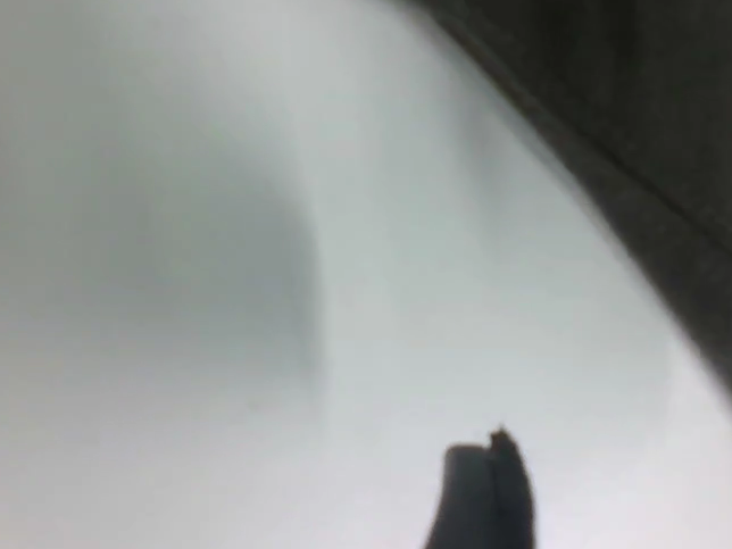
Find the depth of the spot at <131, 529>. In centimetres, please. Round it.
15 cm

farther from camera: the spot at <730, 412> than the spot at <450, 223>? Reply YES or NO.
YES

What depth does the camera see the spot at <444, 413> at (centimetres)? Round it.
16 cm

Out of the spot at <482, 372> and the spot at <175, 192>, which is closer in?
The spot at <175, 192>

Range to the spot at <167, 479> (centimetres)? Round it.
15 cm

